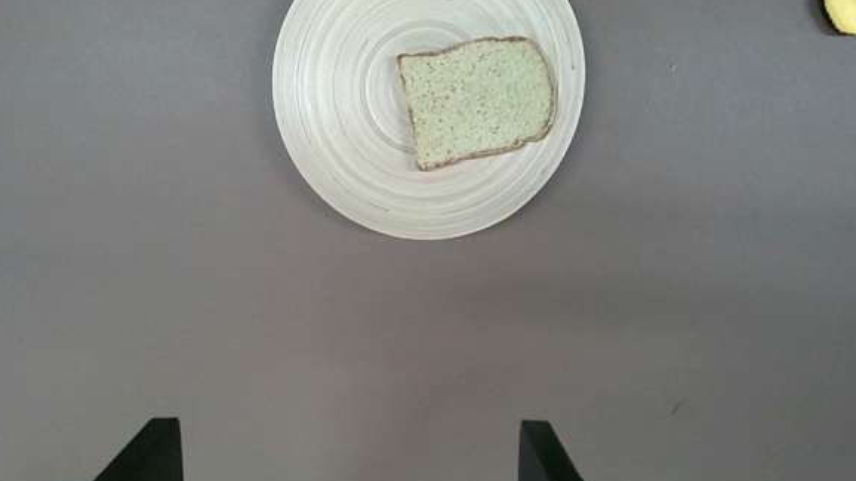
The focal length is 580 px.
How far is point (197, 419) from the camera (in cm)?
67.8
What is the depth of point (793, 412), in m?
0.648
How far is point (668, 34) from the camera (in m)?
0.575
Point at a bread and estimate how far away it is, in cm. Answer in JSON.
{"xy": [482, 93], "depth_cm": 55.8}
